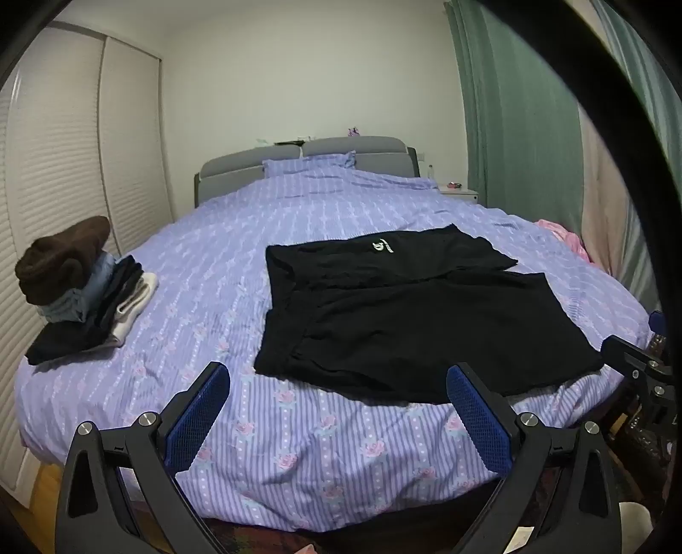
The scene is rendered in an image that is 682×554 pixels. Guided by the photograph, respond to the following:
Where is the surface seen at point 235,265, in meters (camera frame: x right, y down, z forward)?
(-0.232, -0.057, 0.564)

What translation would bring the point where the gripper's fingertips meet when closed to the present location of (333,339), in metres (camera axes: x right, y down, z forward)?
(-0.004, 0.025, 0.188)

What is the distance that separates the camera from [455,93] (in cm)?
165.0

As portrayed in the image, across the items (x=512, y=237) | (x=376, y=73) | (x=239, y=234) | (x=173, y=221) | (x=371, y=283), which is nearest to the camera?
(x=371, y=283)

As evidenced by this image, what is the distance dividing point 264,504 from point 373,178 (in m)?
1.655

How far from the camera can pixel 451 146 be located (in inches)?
75.32

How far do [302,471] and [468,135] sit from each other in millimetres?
2475

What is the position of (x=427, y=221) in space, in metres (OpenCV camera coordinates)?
(0.270, -0.209, 0.744)

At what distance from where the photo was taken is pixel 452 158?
1970mm

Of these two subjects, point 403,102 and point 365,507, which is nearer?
point 365,507

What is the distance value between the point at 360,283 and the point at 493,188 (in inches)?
71.85

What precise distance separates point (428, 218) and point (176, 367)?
0.764 meters

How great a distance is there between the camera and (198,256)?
0.648 metres

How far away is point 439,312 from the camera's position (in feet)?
1.167

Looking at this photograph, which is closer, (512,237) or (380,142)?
(512,237)

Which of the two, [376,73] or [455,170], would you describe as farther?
[455,170]

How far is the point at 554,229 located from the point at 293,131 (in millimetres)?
1961

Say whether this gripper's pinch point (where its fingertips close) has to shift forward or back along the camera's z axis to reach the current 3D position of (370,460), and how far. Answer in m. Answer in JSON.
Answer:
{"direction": "forward", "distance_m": 0.084}

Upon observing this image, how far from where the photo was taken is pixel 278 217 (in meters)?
0.890

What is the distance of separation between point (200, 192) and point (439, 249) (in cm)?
189.1

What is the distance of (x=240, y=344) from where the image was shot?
354mm

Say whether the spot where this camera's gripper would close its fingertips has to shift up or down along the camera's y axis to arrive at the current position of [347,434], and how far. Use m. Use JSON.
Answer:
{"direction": "down", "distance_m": 0.109}

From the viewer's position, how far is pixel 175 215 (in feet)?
6.707

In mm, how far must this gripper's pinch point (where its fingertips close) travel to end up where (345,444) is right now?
152

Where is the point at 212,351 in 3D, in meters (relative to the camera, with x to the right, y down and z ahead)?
(-0.177, 0.087, 0.337)

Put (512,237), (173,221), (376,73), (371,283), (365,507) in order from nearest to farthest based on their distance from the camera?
(365,507)
(371,283)
(512,237)
(376,73)
(173,221)

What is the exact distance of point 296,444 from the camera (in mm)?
234
